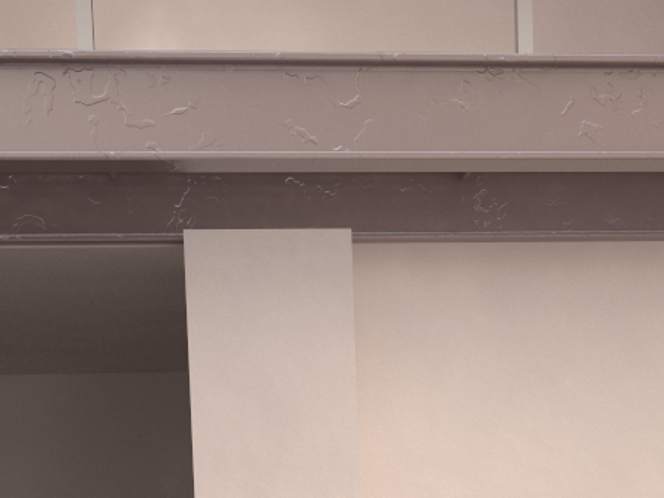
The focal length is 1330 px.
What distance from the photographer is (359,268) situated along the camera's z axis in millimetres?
3515

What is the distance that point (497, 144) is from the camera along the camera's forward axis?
2.86 metres

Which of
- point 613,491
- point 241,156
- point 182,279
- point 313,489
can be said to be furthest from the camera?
point 182,279

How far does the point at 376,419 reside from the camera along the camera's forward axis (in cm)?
344

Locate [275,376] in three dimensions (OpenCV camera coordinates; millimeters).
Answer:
(-137, 297, 3255)

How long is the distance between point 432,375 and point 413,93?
861 millimetres

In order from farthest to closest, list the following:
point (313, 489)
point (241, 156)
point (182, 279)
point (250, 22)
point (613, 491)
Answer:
point (250, 22)
point (182, 279)
point (613, 491)
point (313, 489)
point (241, 156)

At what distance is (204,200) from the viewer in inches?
138

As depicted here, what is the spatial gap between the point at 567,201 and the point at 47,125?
1398mm

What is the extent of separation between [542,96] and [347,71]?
397mm

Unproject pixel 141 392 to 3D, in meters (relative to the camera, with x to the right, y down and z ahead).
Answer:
(-0.81, 0.60, 5.80)

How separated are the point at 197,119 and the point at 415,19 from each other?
289 centimetres

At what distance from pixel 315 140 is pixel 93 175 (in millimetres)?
860

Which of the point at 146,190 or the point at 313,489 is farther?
the point at 146,190

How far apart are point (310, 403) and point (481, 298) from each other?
565 mm

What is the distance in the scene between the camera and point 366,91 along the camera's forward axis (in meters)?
2.86

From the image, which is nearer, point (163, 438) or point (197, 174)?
point (197, 174)

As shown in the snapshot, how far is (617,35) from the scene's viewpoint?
5648 millimetres

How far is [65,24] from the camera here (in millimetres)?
5477

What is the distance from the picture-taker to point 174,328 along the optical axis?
4.70 m

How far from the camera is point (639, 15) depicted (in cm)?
568

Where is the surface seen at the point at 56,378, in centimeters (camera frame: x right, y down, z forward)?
(-117, 54, 578)

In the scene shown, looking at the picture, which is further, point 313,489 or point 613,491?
point 613,491
